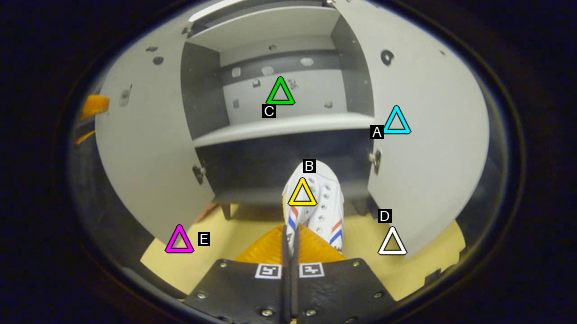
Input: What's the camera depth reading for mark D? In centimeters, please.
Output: It's roughly 26.3 centimetres from the lens.
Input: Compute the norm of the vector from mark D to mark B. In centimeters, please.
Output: The distance is about 35.0 centimetres.
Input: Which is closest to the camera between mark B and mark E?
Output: Mark B is nearer the lens.
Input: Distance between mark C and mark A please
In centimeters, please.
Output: 45.4 centimetres
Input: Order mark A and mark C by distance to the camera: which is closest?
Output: Mark A, by the look of it.
